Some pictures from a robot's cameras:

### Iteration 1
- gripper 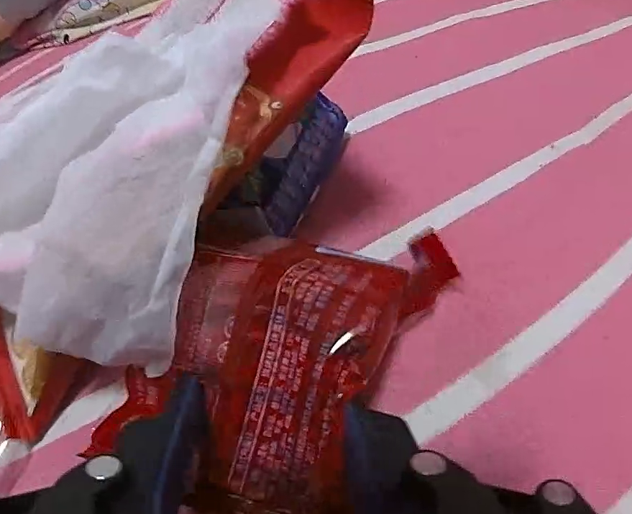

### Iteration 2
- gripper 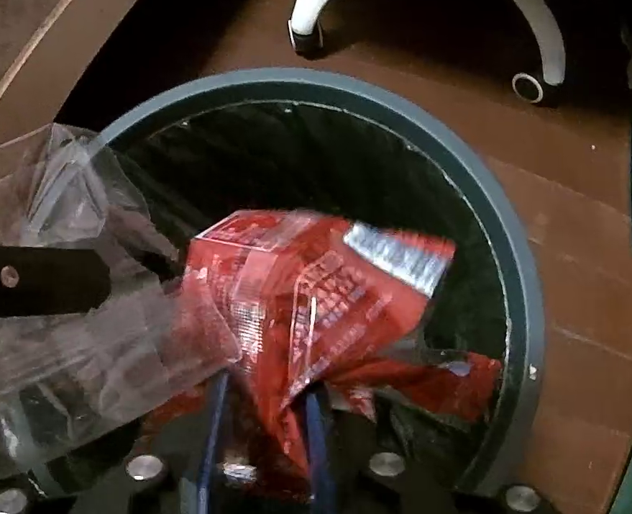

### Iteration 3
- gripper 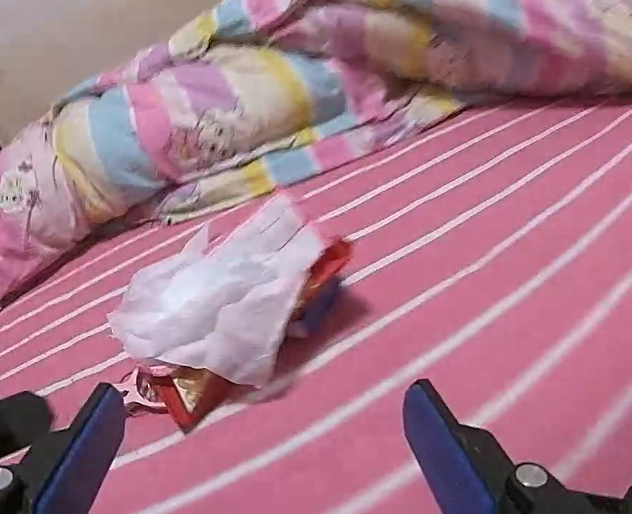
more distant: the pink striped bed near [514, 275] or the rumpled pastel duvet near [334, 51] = rumpled pastel duvet
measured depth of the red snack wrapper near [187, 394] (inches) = 13.0
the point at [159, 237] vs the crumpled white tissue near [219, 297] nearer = crumpled white tissue near [219, 297]
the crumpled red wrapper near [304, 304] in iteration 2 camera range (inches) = 4.4
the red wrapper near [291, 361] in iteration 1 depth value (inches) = 4.3
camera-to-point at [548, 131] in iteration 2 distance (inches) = 20.8
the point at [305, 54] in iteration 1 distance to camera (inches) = 5.0
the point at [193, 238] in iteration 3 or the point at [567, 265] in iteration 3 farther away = point at [193, 238] in iteration 3
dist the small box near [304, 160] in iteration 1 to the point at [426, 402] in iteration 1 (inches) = 4.0
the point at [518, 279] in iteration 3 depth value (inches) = 14.1
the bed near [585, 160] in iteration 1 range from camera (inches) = 7.1
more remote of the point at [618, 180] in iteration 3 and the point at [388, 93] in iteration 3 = point at [388, 93] in iteration 3
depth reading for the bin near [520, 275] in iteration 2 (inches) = 7.4
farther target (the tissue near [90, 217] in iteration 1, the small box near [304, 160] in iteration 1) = small box
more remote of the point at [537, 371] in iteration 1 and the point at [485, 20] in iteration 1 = point at [485, 20] in iteration 1
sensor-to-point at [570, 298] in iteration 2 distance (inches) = 18.4
